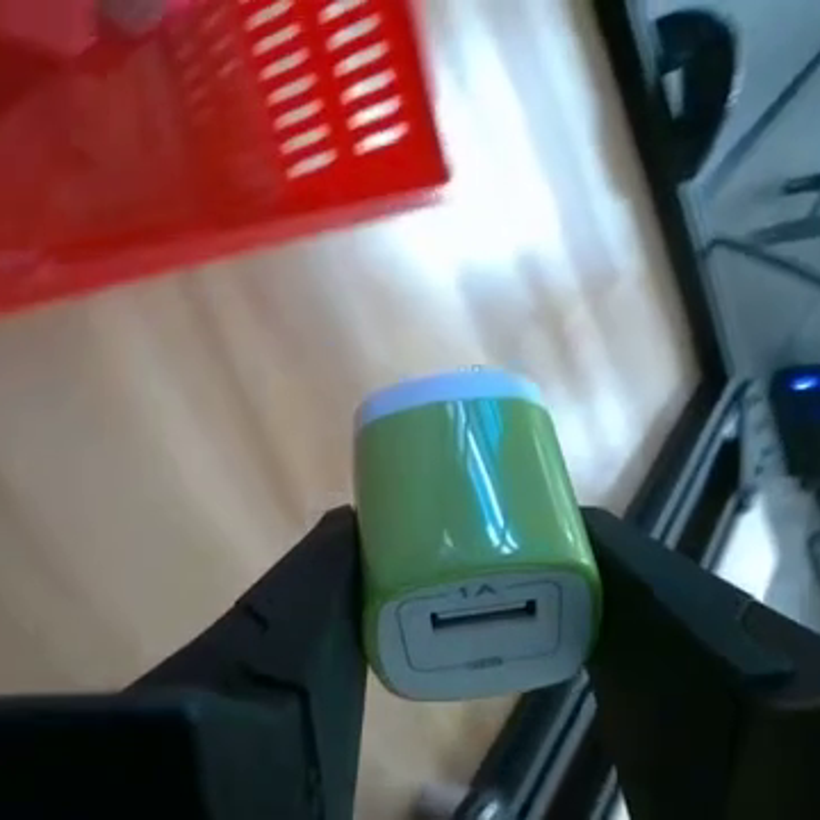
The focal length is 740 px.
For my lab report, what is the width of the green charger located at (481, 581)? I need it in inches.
~1.0 in

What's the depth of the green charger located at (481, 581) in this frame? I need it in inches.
~3.2 in

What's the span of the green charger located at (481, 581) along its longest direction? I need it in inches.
~1.6 in

